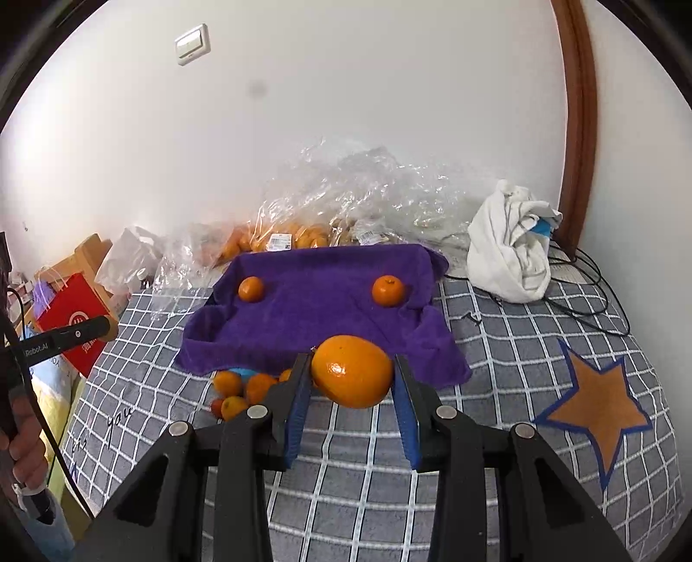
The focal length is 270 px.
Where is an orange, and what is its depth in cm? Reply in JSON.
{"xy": [351, 369], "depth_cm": 10.3}
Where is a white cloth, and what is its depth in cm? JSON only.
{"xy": [508, 258], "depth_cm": 30.6}
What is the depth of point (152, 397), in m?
0.277
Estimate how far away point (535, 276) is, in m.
0.310
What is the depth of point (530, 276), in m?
0.309
